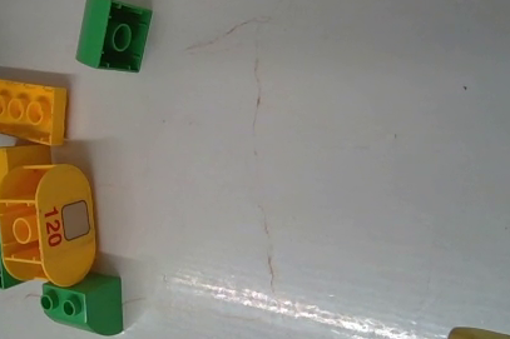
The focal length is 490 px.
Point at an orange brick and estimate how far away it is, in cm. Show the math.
Location: (21, 108)
Edges: (18, 136), (25, 83)
Span in pixels = √((25 - 18)² + (136 - 83)²) = 53 px
Real span ≈ 3.1 cm
Distance = focal length × real span / span in pixels = 490 × 3.1 / 53 = 28.7 cm
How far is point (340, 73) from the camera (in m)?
0.197
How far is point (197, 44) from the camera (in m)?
0.230
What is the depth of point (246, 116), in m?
0.221
